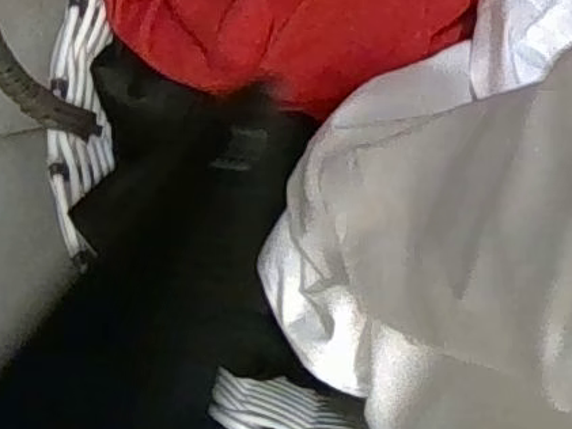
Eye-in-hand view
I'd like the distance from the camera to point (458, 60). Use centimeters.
The camera is 40.2 centimeters from point (458, 60).

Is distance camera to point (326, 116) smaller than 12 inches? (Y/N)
N

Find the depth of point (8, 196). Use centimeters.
I'd say 74.2 centimeters.

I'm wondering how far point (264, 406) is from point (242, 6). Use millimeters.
roughly 199 millimeters

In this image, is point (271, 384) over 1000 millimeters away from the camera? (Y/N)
N

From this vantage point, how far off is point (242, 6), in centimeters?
Somewhere near 41.5 centimeters.

